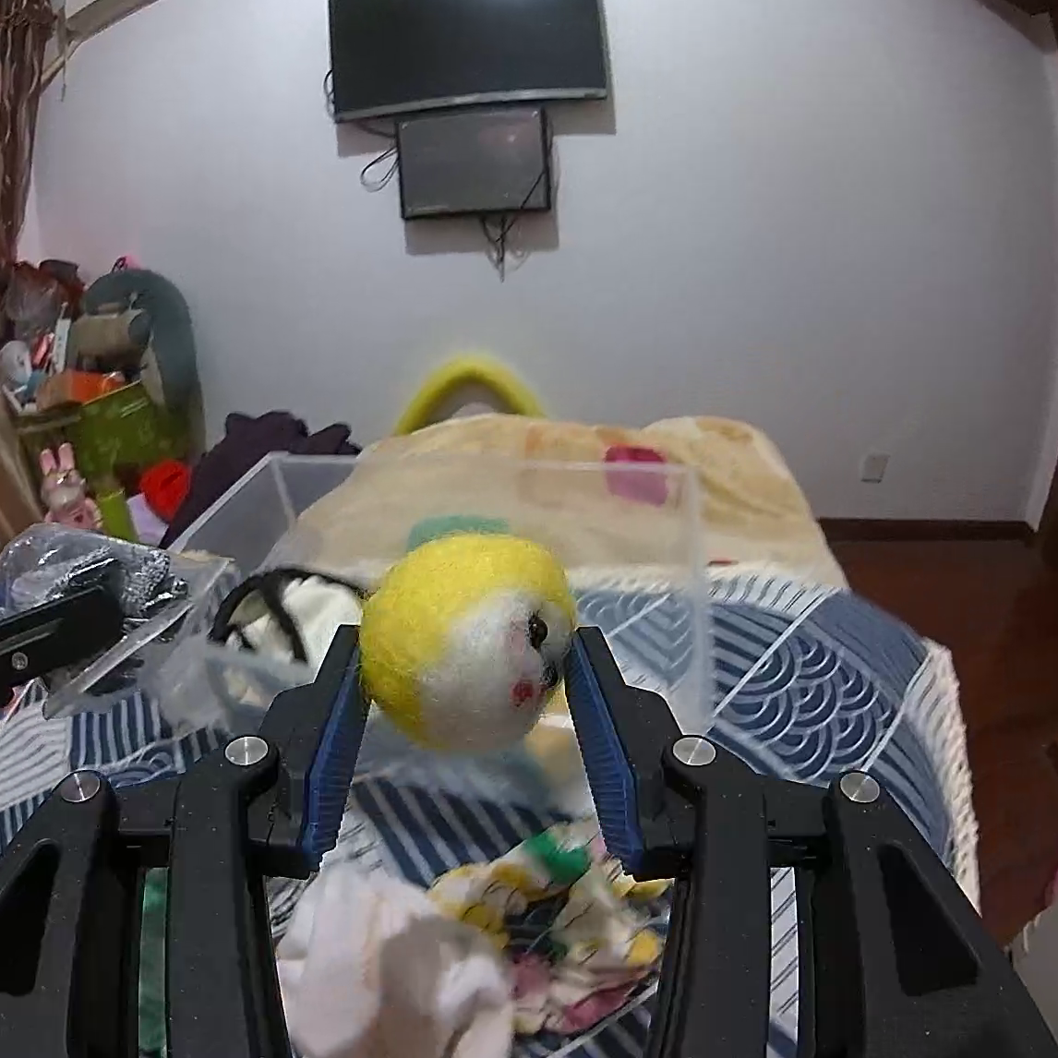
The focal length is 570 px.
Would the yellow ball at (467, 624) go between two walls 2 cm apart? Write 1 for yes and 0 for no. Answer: 0
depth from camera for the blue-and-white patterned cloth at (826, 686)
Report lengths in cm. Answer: approx. 21.2 cm
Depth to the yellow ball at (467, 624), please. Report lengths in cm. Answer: approx. 10.1 cm
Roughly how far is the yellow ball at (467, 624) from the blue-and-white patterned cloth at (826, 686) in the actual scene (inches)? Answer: approx. 8.1 in
